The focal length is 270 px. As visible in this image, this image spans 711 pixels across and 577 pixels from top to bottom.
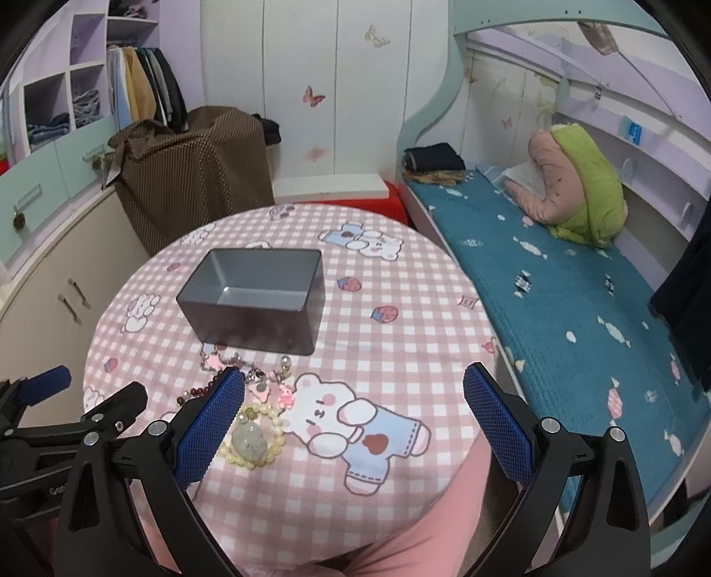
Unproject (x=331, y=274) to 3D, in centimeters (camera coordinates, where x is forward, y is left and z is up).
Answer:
(37.5, 2.6, 2.8)

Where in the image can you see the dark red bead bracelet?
(196, 394)

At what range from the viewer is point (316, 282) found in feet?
0.904

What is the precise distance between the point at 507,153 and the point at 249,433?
2032 mm

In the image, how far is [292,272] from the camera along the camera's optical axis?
1.064 feet

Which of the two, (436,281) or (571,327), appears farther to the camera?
(571,327)

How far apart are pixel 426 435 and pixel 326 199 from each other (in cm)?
133.2

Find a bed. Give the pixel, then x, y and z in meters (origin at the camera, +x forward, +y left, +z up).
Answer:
[556, 289], at (0.771, -0.723, 0.021)

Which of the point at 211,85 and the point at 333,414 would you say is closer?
the point at 333,414

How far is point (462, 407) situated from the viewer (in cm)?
23.1

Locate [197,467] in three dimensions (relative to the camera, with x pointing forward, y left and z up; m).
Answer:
(0.063, 0.048, -0.054)

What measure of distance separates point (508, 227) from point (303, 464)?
47.93 inches

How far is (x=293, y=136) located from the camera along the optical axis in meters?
1.385

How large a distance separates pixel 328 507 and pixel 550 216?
1401 mm

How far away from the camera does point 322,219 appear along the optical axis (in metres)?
0.491

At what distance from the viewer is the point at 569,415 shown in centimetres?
44.6

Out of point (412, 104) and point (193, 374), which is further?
point (412, 104)

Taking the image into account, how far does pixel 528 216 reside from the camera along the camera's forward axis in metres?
1.161

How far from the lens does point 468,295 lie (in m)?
0.342
